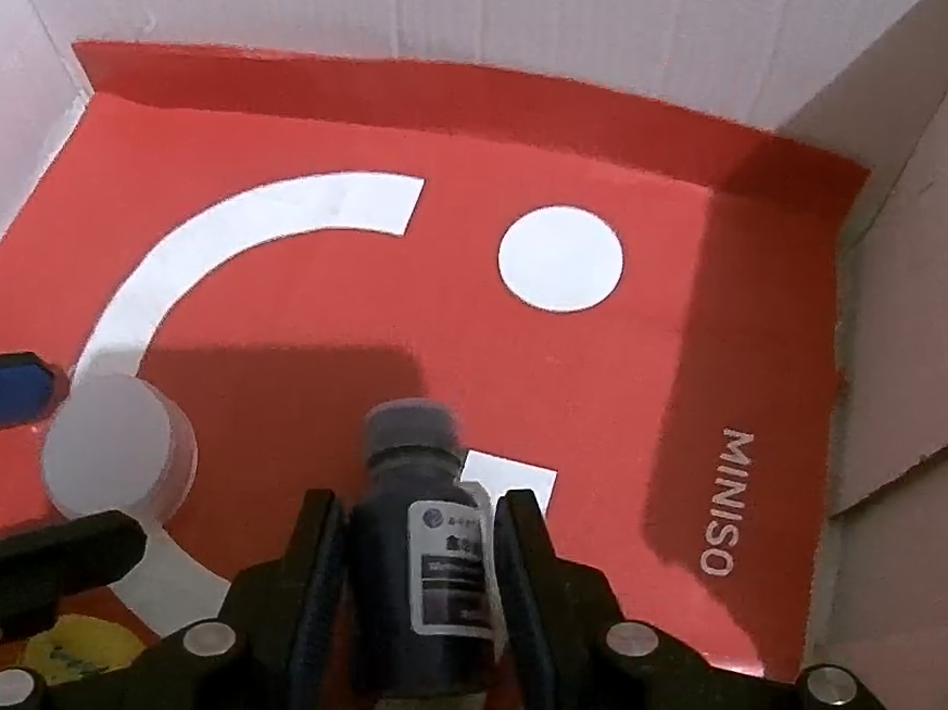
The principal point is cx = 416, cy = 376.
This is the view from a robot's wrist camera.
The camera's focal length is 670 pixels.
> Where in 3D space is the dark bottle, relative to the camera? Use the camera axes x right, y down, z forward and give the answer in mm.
(0, 30, 101)
